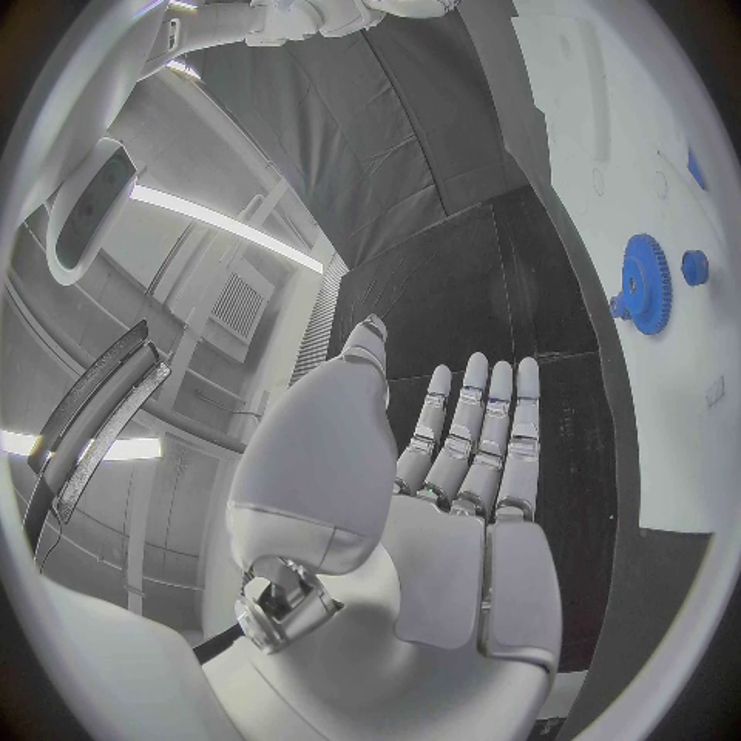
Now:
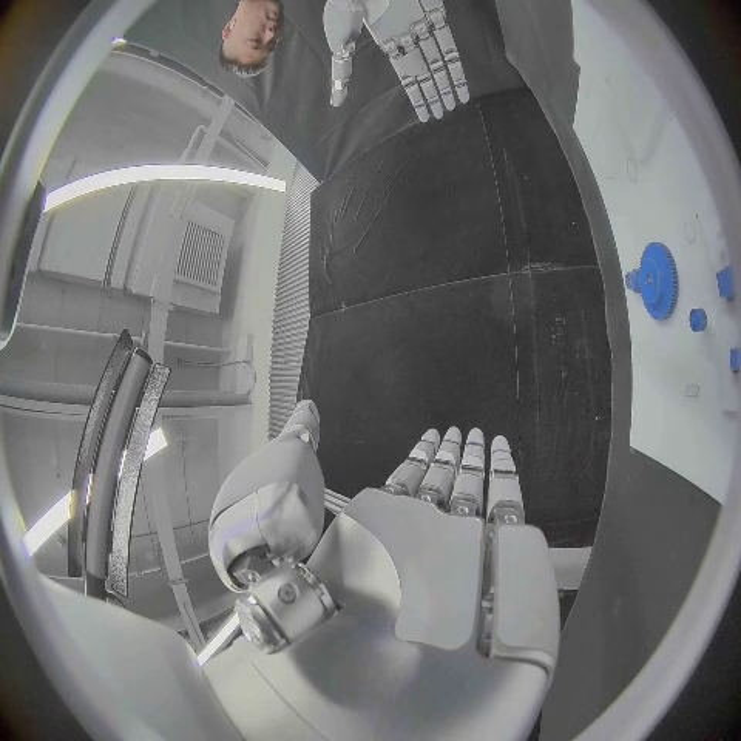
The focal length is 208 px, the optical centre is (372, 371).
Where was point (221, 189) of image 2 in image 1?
[268, 255]
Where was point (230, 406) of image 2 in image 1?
[233, 452]
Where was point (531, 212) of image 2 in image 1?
[538, 301]
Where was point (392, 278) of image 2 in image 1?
[400, 364]
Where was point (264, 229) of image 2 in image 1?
[298, 302]
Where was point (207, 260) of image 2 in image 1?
[243, 313]
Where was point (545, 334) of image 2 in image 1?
[552, 425]
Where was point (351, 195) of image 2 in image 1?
[374, 284]
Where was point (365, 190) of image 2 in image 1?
[386, 281]
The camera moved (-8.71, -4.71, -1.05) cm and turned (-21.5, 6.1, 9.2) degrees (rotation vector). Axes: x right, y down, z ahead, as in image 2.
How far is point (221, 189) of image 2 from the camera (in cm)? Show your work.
Match in image 1: (268, 255)
Lens distortion: too large to triangulate
Estimated depth ~ 138.7 cm
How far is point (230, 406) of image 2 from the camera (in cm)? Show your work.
Match in image 1: (233, 452)
Lens distortion: too large to triangulate
Estimated depth ~ 141.3 cm
